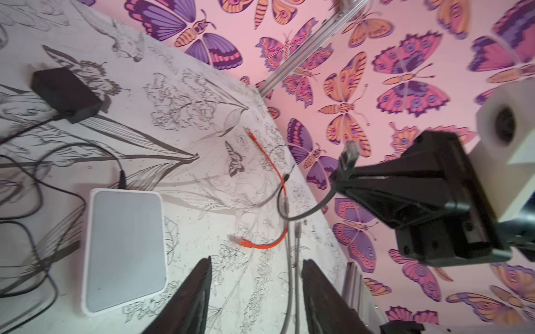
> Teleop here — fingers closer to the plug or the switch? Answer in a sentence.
The plug — that one's closer.
